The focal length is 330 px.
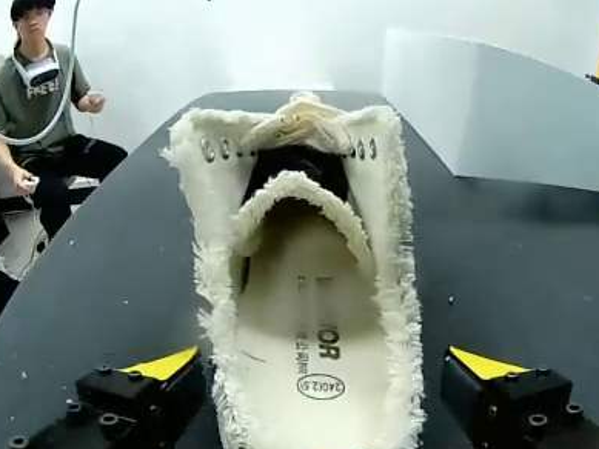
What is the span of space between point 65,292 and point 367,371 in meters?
0.198

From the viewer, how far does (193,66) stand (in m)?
1.380

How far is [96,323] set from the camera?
0.157m

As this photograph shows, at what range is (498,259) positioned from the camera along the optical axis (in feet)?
0.650

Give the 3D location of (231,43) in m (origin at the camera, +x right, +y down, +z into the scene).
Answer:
(-0.325, -0.833, 1.311)

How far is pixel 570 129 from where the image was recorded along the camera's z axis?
0.840 ft

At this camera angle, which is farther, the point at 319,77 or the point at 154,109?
the point at 154,109

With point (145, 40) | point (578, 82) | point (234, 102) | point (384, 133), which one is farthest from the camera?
point (145, 40)

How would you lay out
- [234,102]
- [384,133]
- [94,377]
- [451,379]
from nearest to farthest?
[94,377]
[451,379]
[384,133]
[234,102]

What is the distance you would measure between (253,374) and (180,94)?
164.1 cm

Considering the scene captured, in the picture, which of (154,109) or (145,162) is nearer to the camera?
(145,162)

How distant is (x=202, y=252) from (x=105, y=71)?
1829mm

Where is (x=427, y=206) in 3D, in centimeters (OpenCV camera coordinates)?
(10.5, -1.5, 25.4)

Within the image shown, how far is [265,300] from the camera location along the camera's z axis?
134 millimetres

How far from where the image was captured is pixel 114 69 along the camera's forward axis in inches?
54.12

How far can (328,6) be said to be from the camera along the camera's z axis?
1.189m

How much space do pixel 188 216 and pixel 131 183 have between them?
4.21 inches

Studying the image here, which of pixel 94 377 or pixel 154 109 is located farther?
pixel 154 109

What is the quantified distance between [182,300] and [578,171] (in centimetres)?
43.6

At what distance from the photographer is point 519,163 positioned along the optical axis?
28.8cm

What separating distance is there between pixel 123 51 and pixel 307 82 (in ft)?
3.190

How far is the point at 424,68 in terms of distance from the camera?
1.207ft

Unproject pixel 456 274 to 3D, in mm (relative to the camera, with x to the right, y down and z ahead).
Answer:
(100, 31, 188)
